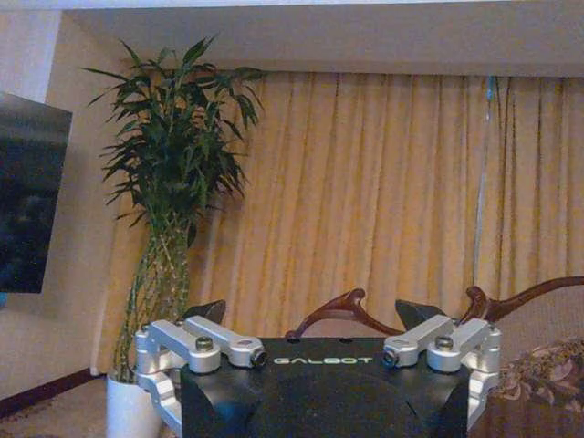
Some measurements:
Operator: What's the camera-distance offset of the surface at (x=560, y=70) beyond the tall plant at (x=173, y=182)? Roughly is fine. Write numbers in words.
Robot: Thirty-five centimetres
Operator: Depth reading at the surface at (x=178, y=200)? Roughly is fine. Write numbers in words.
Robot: One hundred eighty-five centimetres
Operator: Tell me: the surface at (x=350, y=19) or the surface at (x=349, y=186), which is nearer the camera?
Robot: The surface at (x=350, y=19)
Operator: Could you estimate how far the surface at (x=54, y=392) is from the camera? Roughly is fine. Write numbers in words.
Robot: Two hundred twenty centimetres
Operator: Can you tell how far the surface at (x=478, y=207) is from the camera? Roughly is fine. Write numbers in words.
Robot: Two hundred twenty-four centimetres
